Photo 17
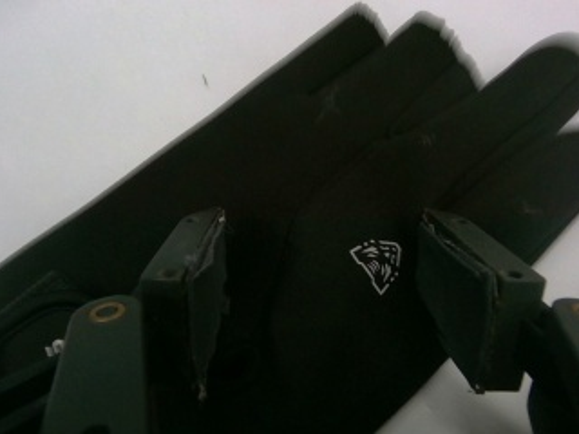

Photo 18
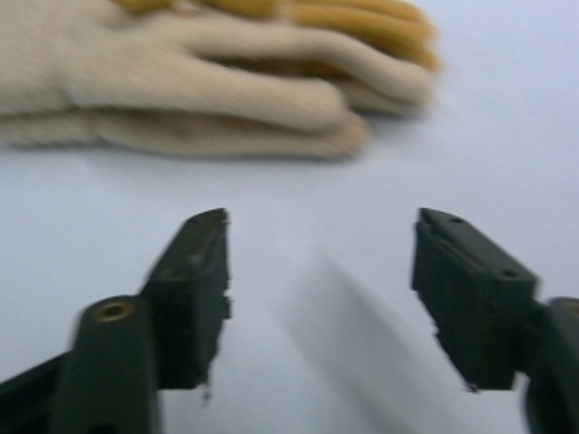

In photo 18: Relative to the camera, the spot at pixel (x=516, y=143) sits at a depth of seventeen centimetres.
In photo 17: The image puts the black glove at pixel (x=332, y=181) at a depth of eleven centimetres.
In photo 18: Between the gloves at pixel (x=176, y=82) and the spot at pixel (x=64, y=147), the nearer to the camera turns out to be the gloves at pixel (x=176, y=82).
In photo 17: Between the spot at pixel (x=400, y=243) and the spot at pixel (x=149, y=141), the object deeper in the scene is the spot at pixel (x=149, y=141).
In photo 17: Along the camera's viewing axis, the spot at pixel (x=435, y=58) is thirteen centimetres out.
